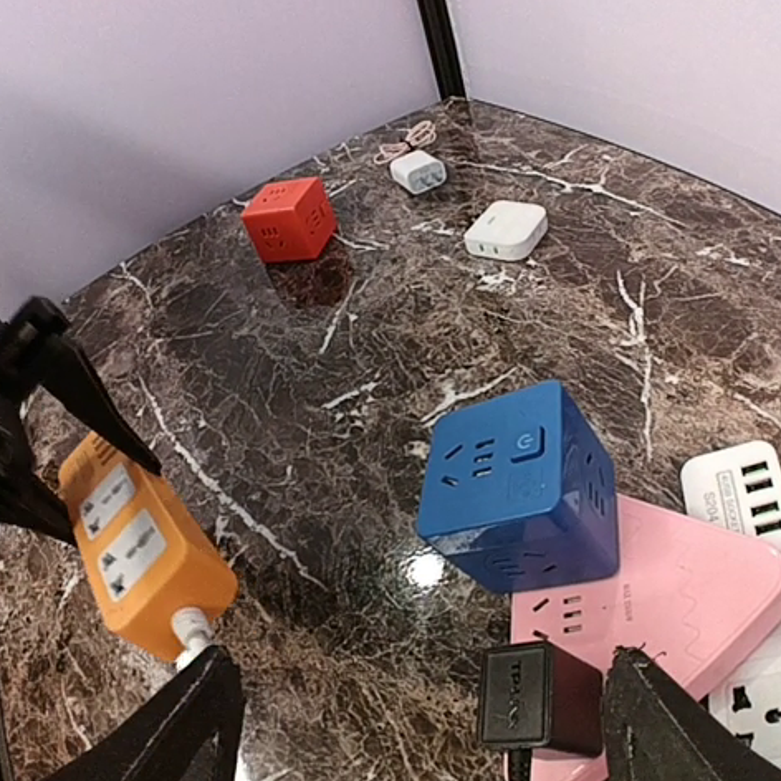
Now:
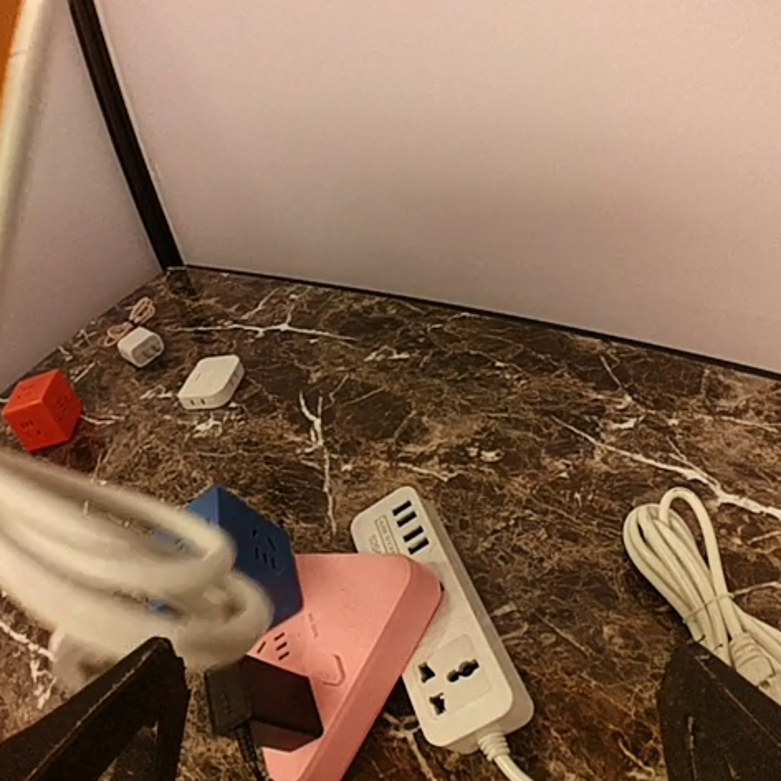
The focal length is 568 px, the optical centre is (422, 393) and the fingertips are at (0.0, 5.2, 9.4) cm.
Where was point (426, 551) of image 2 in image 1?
[778, 538]
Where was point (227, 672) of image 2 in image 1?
[524, 662]
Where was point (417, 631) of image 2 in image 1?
[752, 645]
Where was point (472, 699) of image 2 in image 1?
out of view
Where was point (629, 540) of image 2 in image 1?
out of view
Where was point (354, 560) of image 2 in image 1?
[706, 531]
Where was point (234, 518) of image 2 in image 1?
[574, 436]
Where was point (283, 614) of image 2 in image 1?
[589, 573]
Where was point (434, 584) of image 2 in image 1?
out of view
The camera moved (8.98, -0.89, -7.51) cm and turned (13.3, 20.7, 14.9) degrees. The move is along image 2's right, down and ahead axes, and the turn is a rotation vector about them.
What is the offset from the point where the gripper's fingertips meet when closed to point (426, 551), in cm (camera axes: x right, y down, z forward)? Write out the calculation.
Same point in image 1: (778, 538)
Lens distortion: too large to triangulate
Estimated depth: about 30.7 cm
Right of the camera: about 0.2 cm
Down from the camera: about 8.8 cm
Offset = (right, down, depth) - fingertips = (0.2, 8.8, 30.7) - (0.0, 5.2, 9.4) = (0.2, 3.6, 21.3) cm
Between the fingers? no
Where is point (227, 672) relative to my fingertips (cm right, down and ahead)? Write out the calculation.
Same point in image 1: (524, 662)
Lens distortion: too large to triangulate
Estimated depth: about 22.1 cm
Right of the camera: about -8.7 cm
Down from the camera: about 12.4 cm
Offset = (right, down, depth) - fingertips = (-8.7, 12.4, 22.1) - (0.0, 5.2, 9.4) = (-8.7, 7.2, 12.7) cm
Between the fingers? no
